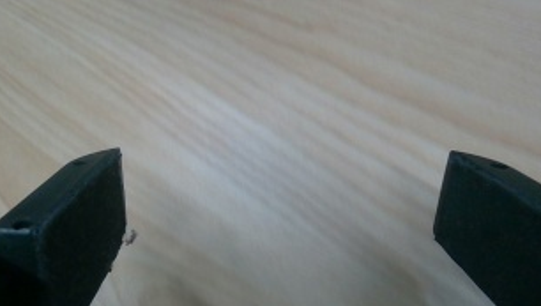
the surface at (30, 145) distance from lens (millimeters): 143
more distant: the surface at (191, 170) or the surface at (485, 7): surface at (485, 7)
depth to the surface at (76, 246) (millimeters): 67
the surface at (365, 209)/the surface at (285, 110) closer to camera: surface at (365, 209)
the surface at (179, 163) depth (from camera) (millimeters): 137
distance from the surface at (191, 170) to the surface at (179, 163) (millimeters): 6
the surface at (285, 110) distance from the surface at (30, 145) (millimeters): 101
